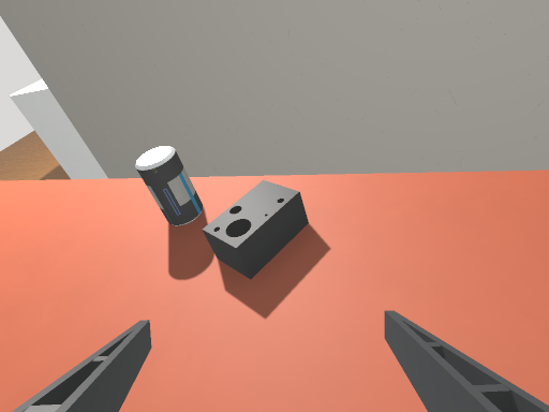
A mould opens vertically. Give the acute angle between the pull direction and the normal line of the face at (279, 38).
90 deg
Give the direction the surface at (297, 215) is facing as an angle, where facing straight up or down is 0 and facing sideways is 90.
90 deg
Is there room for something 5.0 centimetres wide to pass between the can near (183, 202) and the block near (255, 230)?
yes
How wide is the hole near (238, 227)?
3.5 centimetres
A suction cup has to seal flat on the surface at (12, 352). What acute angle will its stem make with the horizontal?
90 deg
